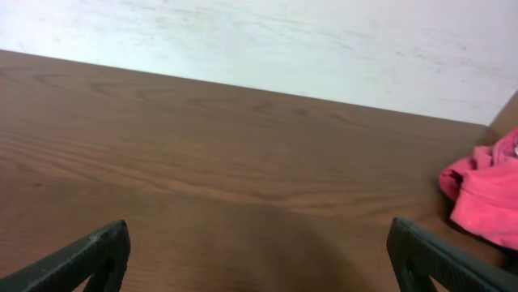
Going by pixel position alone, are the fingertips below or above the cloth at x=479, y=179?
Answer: below
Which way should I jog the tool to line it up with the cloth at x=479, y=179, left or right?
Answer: right
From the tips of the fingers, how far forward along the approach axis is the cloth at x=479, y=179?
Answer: around 19.6 cm
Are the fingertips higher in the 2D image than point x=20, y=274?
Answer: yes
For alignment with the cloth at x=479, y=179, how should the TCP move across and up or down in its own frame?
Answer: right by 26.6 cm; down by 9.6 cm
